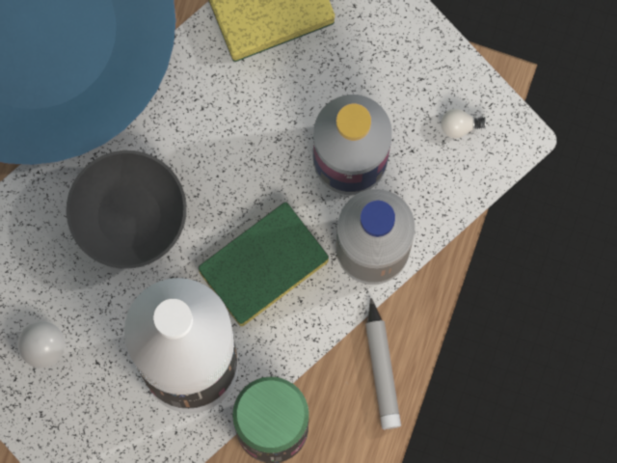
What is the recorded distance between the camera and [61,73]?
89.76 inches

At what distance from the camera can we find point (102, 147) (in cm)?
227.2

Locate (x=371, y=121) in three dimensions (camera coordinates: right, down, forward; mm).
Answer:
(55, -96, 2136)

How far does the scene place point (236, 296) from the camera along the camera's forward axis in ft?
7.295

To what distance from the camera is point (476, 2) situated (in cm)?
312.0

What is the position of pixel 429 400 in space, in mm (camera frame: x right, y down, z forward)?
(150, 210, 3031)

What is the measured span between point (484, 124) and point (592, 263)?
2.740ft

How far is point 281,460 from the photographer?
86.49 inches

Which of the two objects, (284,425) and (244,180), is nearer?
(284,425)

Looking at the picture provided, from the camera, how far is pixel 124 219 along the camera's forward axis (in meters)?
2.256

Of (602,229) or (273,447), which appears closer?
(273,447)

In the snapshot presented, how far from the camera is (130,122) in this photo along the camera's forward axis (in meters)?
2.253

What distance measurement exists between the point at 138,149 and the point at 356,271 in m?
0.241

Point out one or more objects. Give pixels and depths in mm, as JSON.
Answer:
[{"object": "bulb", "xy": [460, 122], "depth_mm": 2250}, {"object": "bottle", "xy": [351, 144], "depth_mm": 2132}]

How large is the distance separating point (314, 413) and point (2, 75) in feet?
1.407

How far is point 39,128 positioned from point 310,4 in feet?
0.909

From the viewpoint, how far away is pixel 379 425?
2.228m

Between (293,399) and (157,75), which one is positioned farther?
(157,75)
